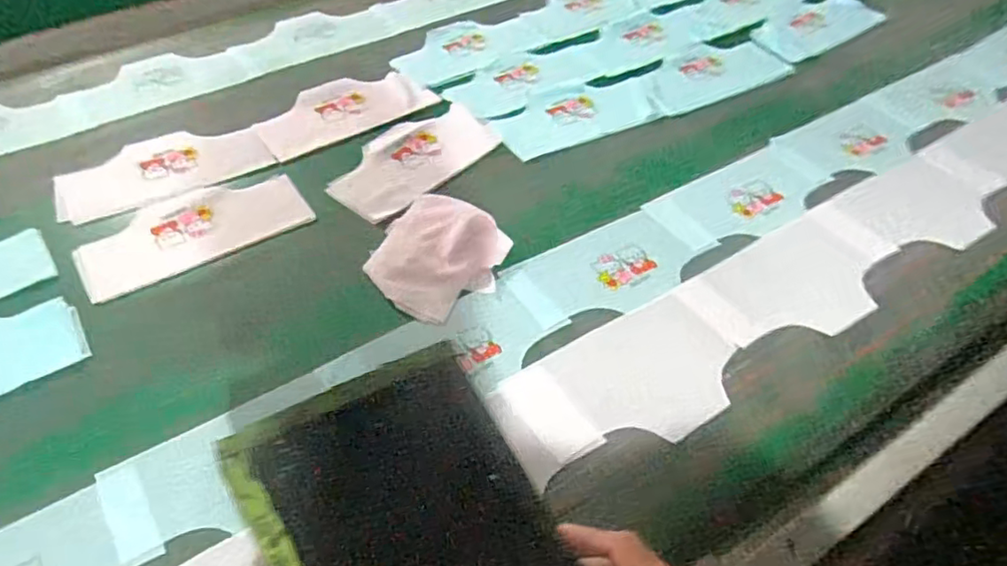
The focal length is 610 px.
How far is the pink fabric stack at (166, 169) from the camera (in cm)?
87.5
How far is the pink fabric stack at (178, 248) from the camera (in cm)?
80.8
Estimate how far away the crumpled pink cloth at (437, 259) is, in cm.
75.6
